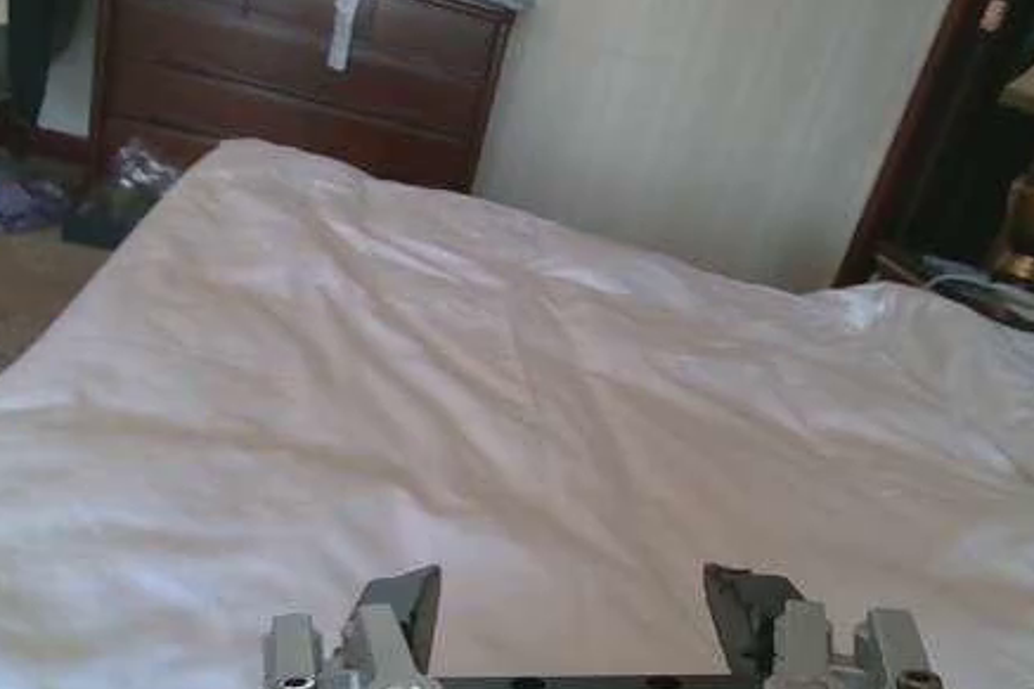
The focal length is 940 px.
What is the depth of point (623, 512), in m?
0.73
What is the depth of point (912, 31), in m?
3.37
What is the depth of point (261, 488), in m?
0.62
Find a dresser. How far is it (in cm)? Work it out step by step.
Position in the image: (216, 27)
Edges: (101, 37), (497, 71)
Apparent size = √((497 - 101)² + (71 - 37)²) = 397 px
Actual size ≈ 115.0 cm
Depth = focal length · actual size / apparent size = 940 · 115.0 / 397 = 272.3 cm
